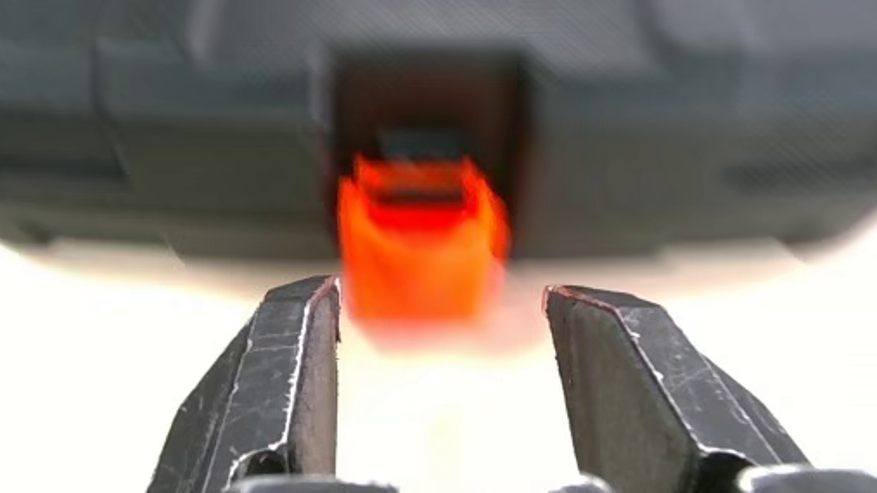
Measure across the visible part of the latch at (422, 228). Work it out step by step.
True span: about 3.4 cm
Edges: (421, 324), (423, 162)
Span in pixels = sqrt((423 - 421)^2 + (324 - 162)^2) = 162 px
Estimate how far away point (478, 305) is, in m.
0.141
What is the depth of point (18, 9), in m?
0.125
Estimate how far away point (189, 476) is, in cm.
6.4
